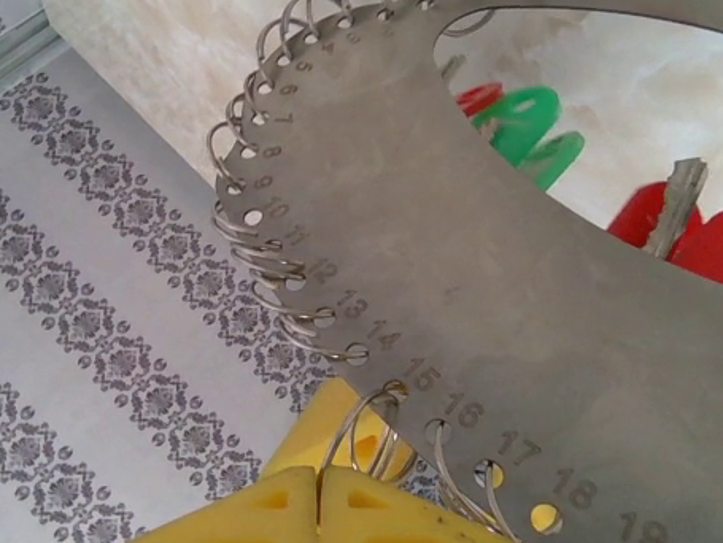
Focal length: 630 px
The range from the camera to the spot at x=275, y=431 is 714mm.
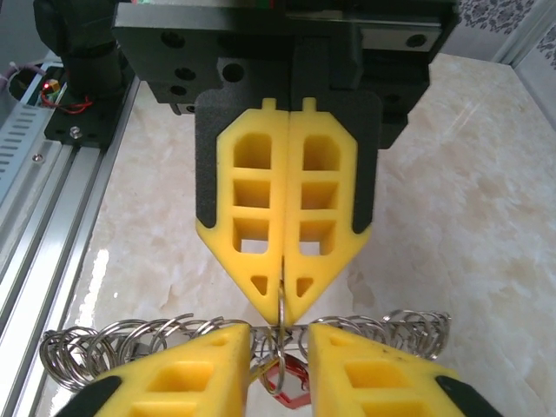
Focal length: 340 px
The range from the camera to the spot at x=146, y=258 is 337mm.
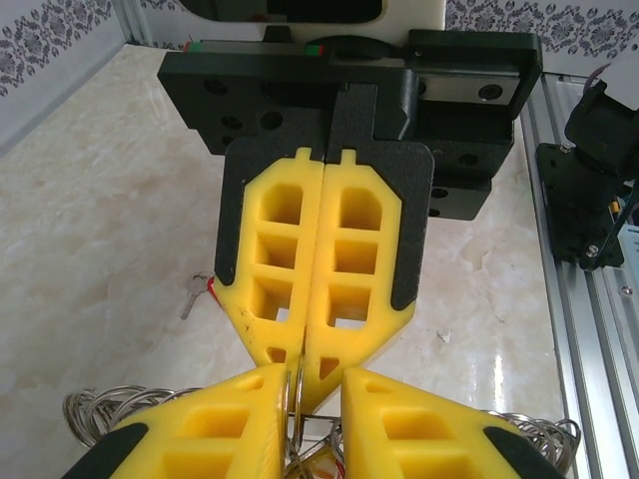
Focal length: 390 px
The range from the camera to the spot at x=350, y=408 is 75mm.
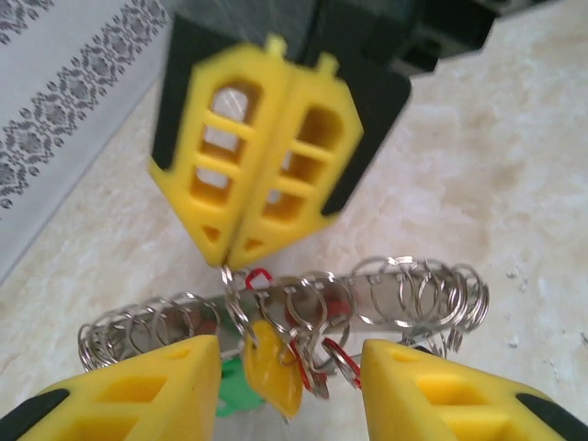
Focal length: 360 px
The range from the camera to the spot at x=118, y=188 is 490mm.
